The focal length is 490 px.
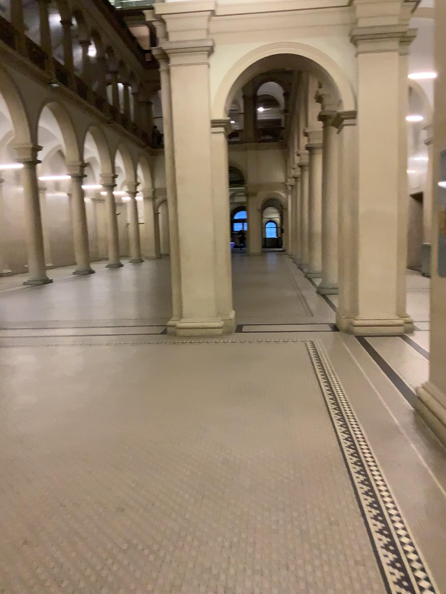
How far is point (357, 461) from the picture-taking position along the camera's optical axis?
327cm

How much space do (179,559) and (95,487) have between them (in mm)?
894

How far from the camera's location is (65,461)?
339 centimetres

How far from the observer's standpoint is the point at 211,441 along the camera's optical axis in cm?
366

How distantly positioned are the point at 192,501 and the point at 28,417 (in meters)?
2.03

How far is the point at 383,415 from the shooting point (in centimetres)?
405

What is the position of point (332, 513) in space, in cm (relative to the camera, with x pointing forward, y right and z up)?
(270, 60, -122)

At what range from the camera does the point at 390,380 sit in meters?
4.83

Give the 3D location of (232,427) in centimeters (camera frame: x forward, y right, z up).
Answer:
(390, 8, -108)

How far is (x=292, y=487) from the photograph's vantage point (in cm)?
297

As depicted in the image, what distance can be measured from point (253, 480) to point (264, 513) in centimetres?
35

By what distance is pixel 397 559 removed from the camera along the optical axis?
230 centimetres

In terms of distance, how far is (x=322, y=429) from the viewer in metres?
3.80

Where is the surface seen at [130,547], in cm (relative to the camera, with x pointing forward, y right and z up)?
(245, -46, -128)

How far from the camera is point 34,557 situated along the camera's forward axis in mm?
2385
